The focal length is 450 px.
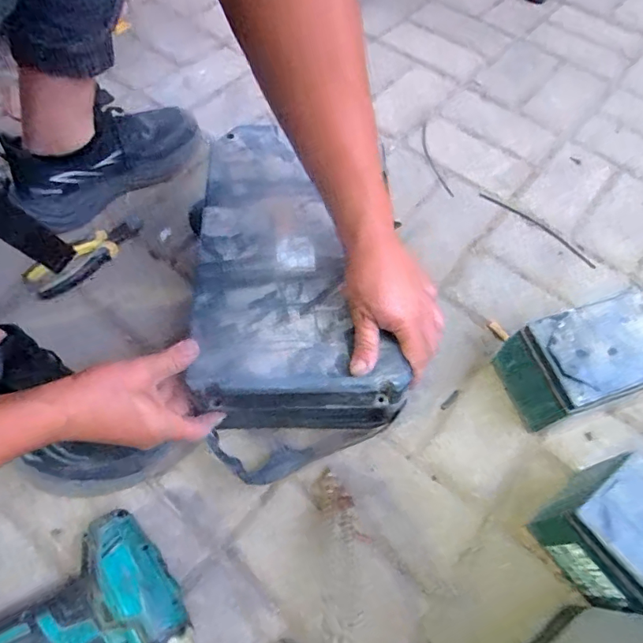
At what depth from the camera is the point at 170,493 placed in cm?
46.1

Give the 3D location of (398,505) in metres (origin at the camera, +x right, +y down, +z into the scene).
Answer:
(0.082, 0.196, 0.463)

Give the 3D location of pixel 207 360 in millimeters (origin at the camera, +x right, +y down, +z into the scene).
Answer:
(-103, 36, 409)

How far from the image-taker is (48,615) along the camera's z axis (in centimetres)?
37.1

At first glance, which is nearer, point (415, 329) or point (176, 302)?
point (415, 329)

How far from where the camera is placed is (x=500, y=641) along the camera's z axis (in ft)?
1.312

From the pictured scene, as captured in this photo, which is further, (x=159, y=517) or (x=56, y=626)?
(x=159, y=517)

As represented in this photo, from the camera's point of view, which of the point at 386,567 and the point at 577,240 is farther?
the point at 577,240

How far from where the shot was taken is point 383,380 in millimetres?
406

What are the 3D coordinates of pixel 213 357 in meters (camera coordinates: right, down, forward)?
(-0.098, 0.033, 0.412)

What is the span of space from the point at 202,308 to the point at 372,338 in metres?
0.167

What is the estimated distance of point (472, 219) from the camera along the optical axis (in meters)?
0.660

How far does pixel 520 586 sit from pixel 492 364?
0.240 m

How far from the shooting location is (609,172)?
2.354 feet

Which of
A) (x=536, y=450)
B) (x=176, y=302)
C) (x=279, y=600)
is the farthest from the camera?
(x=176, y=302)

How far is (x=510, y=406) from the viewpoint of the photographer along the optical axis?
51.5cm

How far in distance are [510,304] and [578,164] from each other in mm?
315

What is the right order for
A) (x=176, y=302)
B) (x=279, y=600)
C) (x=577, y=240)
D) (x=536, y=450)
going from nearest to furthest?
(x=279, y=600) → (x=536, y=450) → (x=176, y=302) → (x=577, y=240)

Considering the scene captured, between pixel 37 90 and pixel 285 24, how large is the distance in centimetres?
36.4

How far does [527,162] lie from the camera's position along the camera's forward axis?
0.705 metres

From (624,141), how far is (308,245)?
0.650 meters

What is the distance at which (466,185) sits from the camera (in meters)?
0.692

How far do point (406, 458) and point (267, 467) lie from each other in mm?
152
